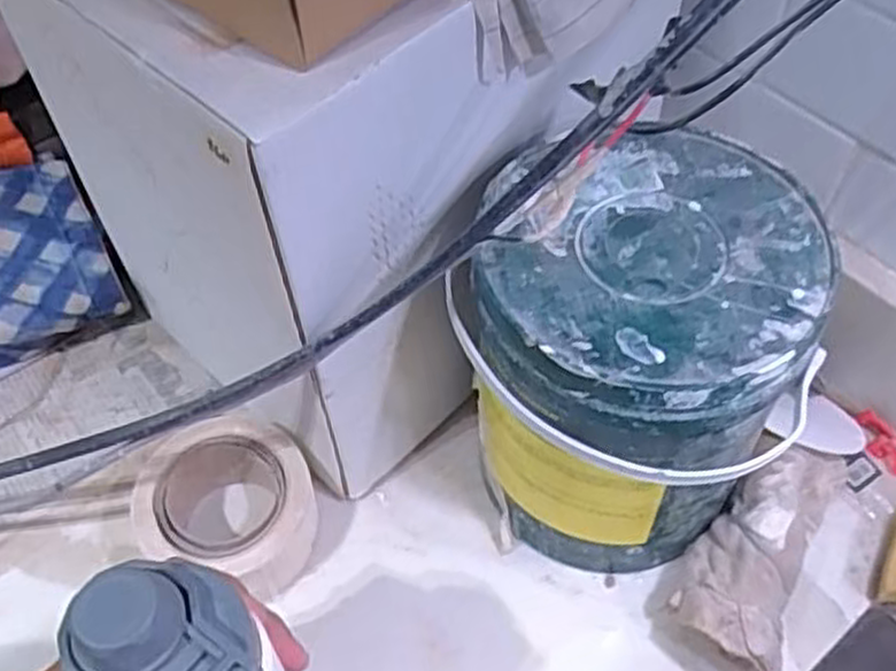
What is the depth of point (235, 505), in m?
0.51
